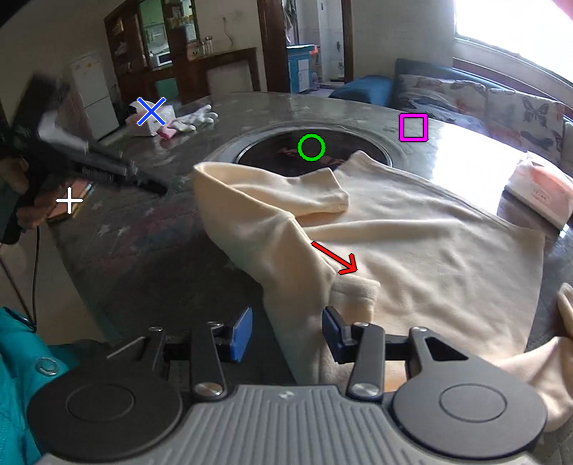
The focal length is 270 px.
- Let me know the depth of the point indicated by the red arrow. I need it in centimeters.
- 21.2 cm
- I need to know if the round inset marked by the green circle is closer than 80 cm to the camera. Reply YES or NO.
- YES
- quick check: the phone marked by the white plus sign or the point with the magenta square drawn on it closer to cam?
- The phone marked by the white plus sign
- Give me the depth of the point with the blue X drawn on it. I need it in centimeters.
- 53.3 cm
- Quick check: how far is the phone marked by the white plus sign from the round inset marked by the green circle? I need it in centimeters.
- 45.8 cm
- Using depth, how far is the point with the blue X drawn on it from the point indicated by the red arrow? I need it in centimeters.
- 61.3 cm
